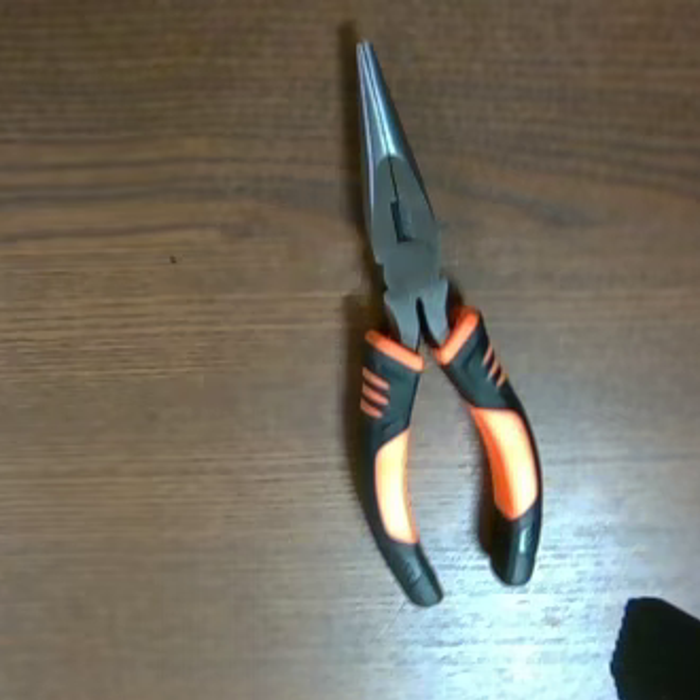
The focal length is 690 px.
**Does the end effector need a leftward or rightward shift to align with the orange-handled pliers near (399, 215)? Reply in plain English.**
right

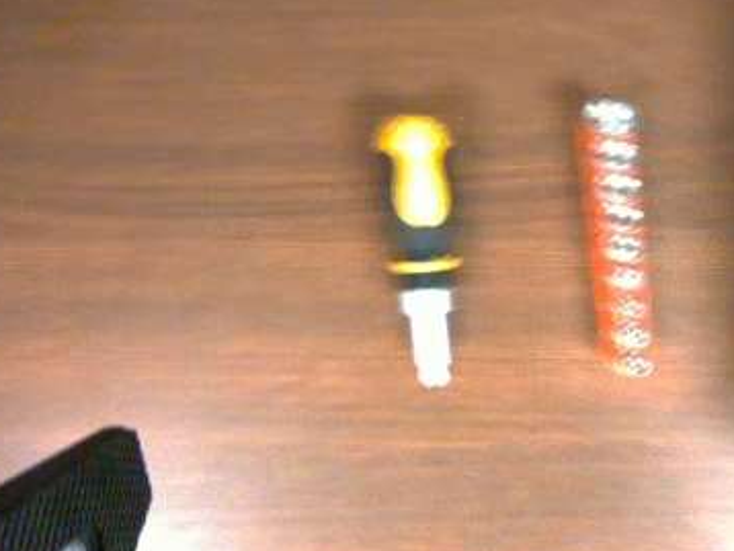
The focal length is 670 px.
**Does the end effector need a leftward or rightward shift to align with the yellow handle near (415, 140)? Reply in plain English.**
left

